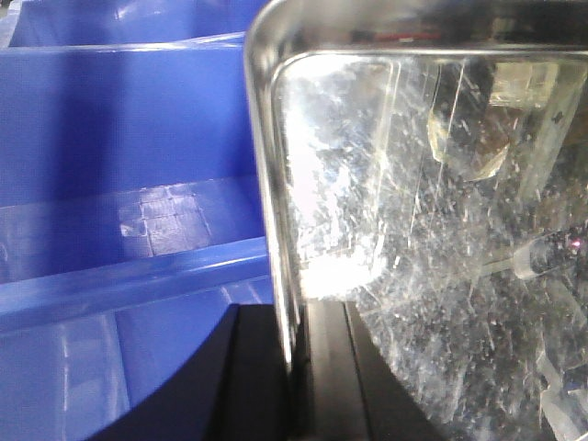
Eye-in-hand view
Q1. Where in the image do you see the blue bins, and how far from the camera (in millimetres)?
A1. [120, 184], 524 millimetres

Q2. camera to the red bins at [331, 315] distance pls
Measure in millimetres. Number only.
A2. not in frame

